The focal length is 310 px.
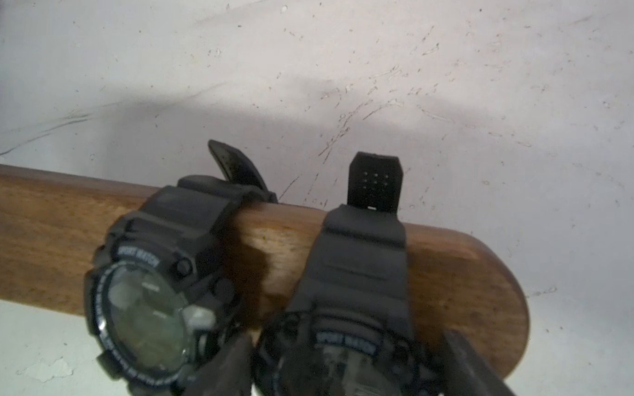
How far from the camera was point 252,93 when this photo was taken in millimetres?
208

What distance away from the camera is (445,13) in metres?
0.185

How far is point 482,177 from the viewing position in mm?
175

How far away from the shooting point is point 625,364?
15.5 cm

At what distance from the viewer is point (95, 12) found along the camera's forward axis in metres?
0.239

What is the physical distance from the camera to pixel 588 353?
159mm

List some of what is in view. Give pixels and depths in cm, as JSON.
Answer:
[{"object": "chunky watch", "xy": [337, 375], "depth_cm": 8.7}, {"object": "wooden stand", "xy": [26, 227], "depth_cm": 13.1}]

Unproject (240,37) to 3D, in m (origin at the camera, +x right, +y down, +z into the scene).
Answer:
(-0.052, -0.105, 0.212)

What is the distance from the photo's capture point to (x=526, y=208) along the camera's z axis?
16.9 cm

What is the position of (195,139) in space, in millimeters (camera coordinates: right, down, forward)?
(-81, -38, 213)

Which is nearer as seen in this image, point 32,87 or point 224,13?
point 224,13

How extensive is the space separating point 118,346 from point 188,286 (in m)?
0.033

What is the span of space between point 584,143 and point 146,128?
0.278 meters

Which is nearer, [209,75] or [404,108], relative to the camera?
[404,108]

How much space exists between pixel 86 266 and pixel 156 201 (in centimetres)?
4.5

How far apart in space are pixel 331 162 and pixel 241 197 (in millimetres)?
89

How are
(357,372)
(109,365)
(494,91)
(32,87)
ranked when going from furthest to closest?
(32,87) → (494,91) → (109,365) → (357,372)

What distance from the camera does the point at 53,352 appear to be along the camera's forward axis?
0.733ft
